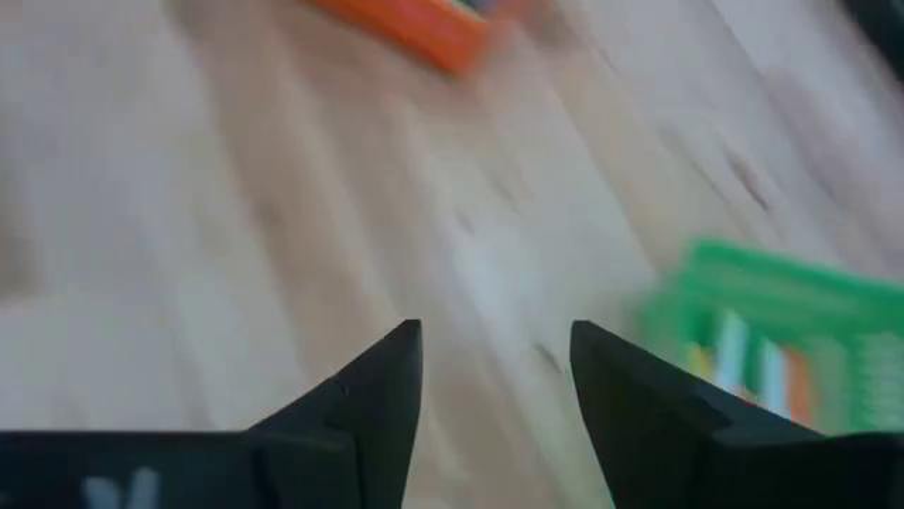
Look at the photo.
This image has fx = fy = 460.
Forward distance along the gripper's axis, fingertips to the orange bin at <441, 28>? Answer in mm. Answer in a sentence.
Only counting the approach direction, the orange bin at <441, 28> is forward of the fingertip plane by 135 mm.
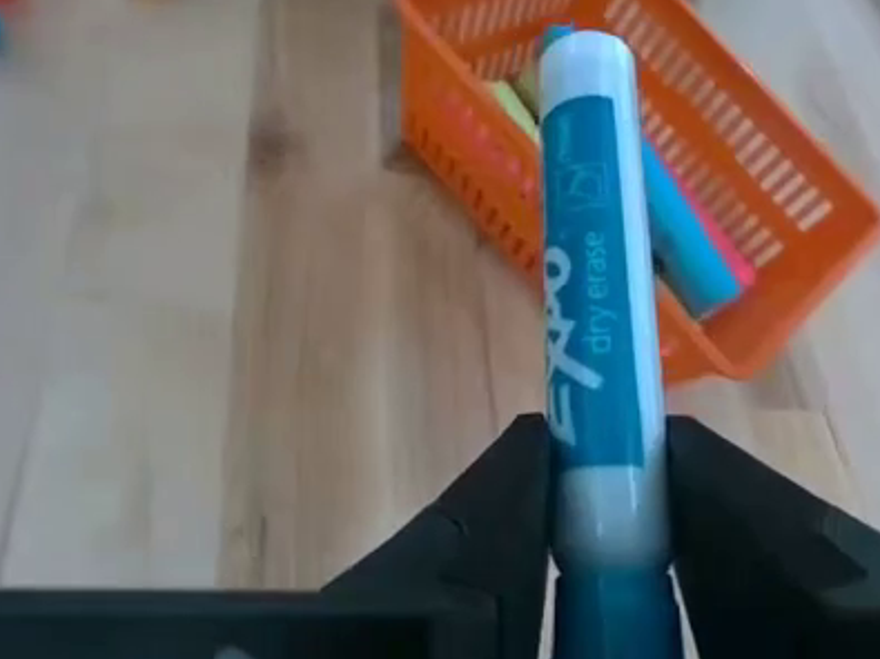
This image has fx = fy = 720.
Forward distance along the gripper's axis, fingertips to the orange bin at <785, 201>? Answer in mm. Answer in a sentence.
Only counting the approach direction, the orange bin at <785, 201> is forward of the fingertip plane by 175 mm.
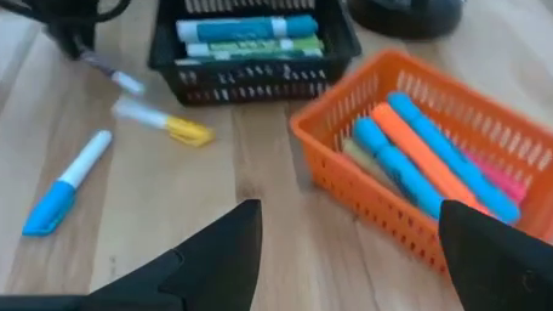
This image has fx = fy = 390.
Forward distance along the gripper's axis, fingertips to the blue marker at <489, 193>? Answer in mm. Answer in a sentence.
Only counting the approach direction, the blue marker at <489, 193> is forward of the fingertip plane by 117 mm.
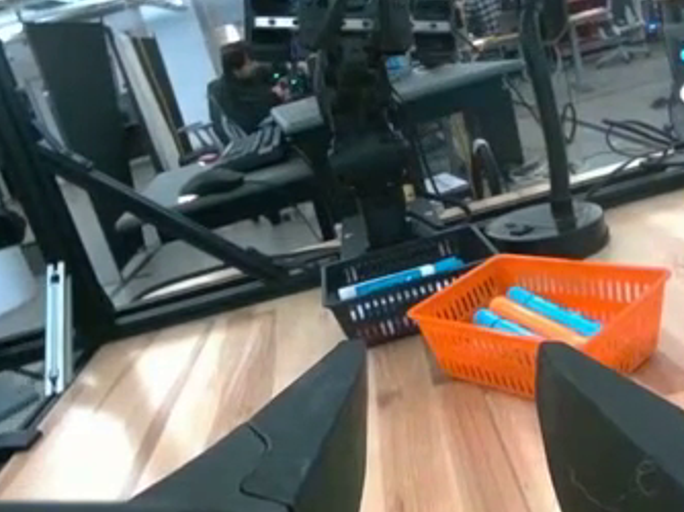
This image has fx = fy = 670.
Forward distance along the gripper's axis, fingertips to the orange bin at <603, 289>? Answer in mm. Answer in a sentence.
Only counting the approach direction, the orange bin at <603, 289> is forward of the fingertip plane by 341 mm.
